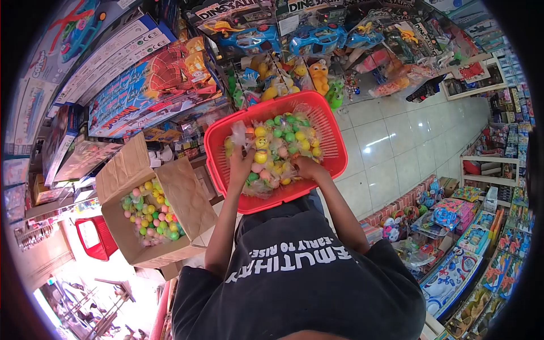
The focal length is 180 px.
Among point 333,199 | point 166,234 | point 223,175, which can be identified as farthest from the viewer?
point 166,234

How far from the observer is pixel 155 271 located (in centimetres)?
102.4

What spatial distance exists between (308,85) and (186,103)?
0.487 metres

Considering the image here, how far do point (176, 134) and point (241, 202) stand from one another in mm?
494

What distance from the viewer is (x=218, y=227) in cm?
41.3

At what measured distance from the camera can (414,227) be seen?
1041 millimetres

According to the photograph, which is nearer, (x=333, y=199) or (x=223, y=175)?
(x=333, y=199)

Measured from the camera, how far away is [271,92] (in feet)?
2.143

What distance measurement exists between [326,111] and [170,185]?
547 mm

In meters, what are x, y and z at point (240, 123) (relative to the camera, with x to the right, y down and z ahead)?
(-0.087, -0.124, 0.446)

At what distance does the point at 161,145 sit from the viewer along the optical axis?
2.490ft

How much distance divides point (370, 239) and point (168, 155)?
1.705 metres

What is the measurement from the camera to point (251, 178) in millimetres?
608

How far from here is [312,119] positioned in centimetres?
61.7

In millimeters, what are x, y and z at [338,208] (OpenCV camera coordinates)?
(168, 97, 417)

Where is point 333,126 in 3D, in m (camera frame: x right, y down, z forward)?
(0.188, -0.139, 0.512)

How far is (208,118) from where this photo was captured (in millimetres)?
1023

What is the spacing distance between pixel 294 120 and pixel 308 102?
0.338ft

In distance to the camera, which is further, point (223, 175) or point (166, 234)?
point (166, 234)

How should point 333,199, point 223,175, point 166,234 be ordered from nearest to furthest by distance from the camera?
point 333,199 < point 223,175 < point 166,234

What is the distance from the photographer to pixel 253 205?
53.7cm

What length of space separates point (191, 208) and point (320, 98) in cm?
54.4
